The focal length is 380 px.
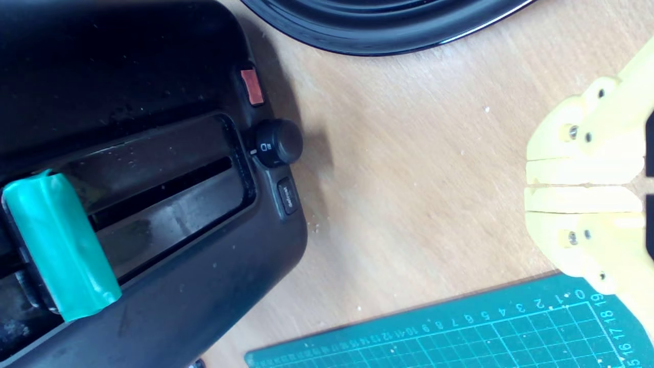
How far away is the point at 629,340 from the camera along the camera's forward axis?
26.4cm

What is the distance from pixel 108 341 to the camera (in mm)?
192

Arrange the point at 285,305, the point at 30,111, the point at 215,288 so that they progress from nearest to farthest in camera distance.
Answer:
the point at 30,111 < the point at 215,288 < the point at 285,305

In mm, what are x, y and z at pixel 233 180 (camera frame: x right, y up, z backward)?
(-61, 11, -274)

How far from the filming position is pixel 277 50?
0.34 m

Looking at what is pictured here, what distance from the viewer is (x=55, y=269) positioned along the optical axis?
156 millimetres

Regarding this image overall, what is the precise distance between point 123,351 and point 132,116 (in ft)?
0.42

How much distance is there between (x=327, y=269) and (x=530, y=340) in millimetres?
188

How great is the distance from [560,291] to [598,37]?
6.95 inches

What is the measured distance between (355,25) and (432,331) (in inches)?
10.80

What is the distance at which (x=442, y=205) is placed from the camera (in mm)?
308

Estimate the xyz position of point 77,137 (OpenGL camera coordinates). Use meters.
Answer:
(-0.121, 0.029, -0.191)

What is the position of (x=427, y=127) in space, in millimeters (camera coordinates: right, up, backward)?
(88, 53, -294)

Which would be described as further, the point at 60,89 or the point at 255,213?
the point at 255,213

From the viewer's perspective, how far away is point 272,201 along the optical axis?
303mm

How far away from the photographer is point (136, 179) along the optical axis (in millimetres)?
214

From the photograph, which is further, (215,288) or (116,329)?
(215,288)

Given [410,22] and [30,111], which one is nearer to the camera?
[30,111]

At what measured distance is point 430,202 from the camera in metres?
0.31

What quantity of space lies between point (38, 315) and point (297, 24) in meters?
0.26

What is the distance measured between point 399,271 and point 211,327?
7.02 inches

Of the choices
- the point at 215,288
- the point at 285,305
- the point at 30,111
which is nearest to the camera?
the point at 30,111

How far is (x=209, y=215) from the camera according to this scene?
253 millimetres
